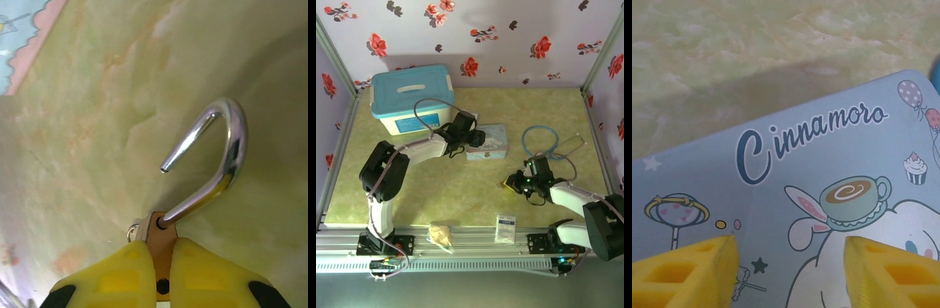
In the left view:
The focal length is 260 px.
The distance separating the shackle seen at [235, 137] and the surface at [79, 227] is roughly 14.3 centimetres.
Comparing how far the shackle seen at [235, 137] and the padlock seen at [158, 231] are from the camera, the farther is the padlock.
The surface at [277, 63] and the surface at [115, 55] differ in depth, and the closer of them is the surface at [277, 63].
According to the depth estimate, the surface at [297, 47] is 6.1 centimetres from the camera.
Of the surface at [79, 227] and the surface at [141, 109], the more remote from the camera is the surface at [79, 227].
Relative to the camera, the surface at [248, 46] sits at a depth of 6.9 centimetres.
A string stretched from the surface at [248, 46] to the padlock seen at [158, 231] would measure 6.9 centimetres.
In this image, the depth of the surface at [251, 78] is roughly 7.0 centimetres.
